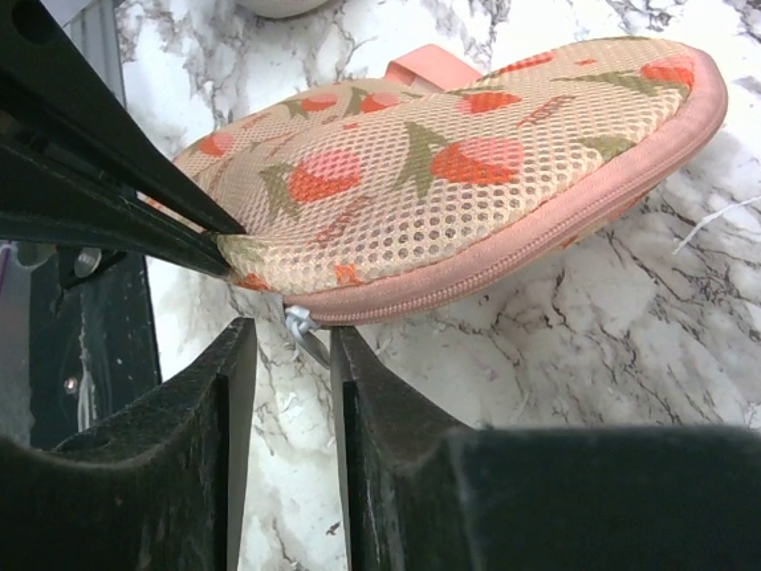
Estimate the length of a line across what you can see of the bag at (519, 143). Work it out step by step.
Actual size ≈ 13.9 cm
Edge pixels: (224, 254), (716, 70)
Size in the image = √((716 - 224)² + (254 - 70)²) = 525 px
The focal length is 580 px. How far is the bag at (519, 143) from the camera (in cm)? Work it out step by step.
Distance = focal length · actual size / size in the image = 580 · 13.9 / 525 = 15.4 cm
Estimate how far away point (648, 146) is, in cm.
12.8
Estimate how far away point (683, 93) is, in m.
0.141
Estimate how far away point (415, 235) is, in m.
0.128
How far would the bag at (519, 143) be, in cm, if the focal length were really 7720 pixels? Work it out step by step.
Distance = focal length · actual size / size in the image = 7720 · 13.9 / 525 = 204.4 cm
